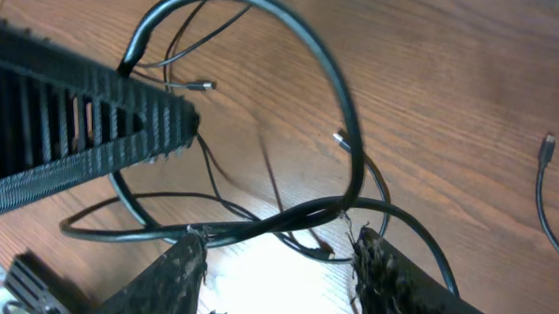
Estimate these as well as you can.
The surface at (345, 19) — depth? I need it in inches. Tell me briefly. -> The depth is 15.4 in.
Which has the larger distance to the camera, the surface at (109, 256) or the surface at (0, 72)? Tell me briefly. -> the surface at (109, 256)
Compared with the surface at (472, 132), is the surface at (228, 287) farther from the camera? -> Yes
